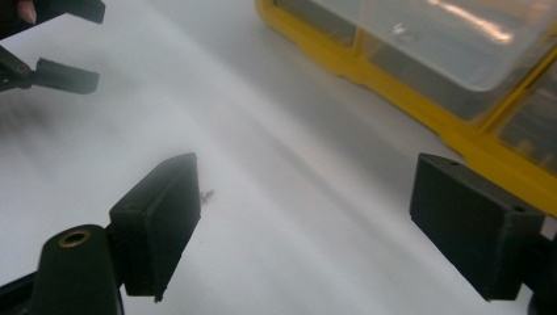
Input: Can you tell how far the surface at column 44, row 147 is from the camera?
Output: 26.7 centimetres.
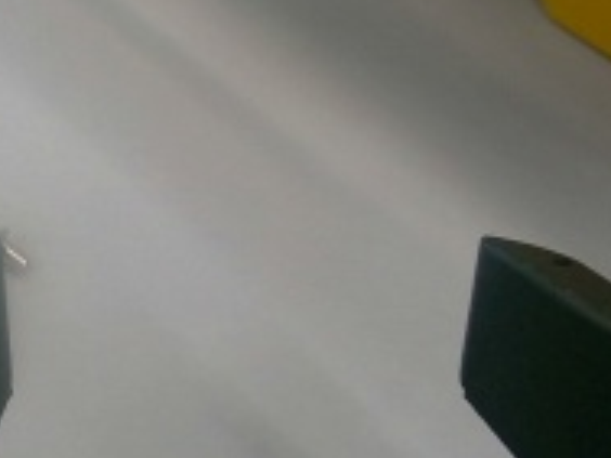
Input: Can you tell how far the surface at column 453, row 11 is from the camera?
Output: 23.0 centimetres.
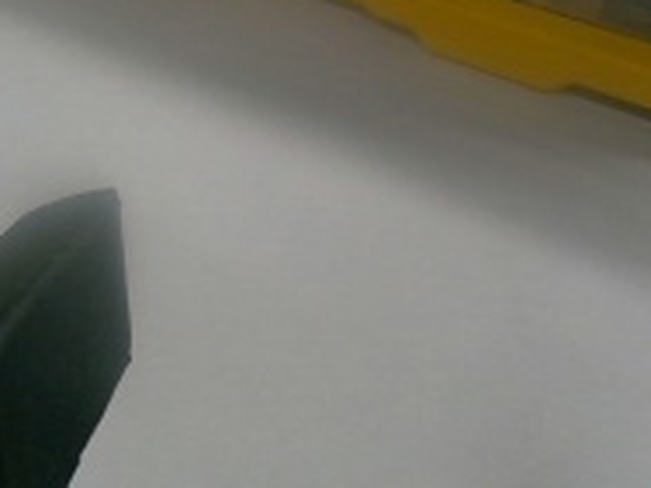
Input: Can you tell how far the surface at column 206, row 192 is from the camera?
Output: 24.6 centimetres.
